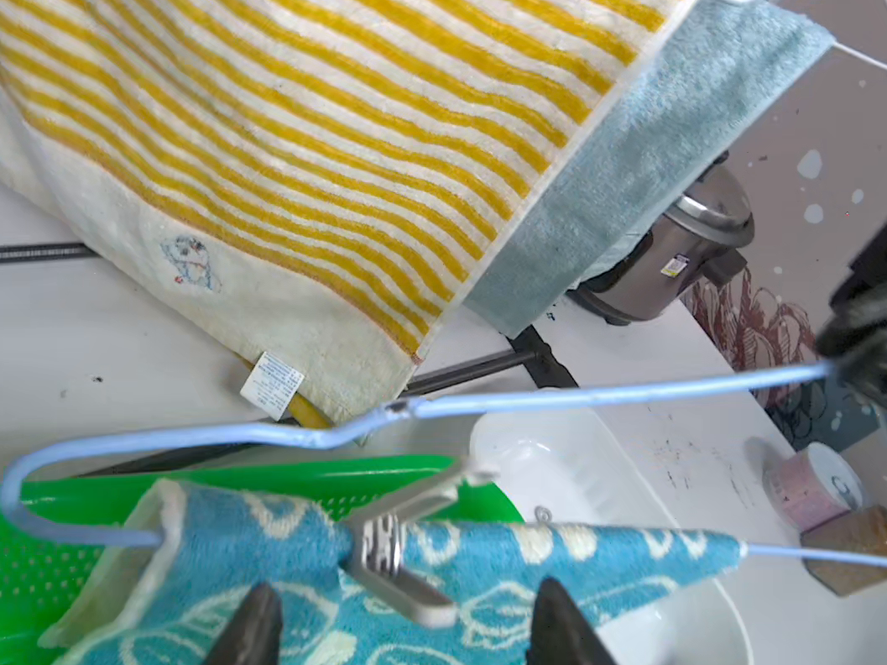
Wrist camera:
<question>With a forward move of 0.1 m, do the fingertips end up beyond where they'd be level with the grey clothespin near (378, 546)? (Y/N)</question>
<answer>Y</answer>
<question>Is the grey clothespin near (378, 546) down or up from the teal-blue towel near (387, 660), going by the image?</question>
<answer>Up</answer>
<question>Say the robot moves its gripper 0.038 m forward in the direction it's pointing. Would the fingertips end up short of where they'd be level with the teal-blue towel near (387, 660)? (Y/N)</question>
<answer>Y</answer>
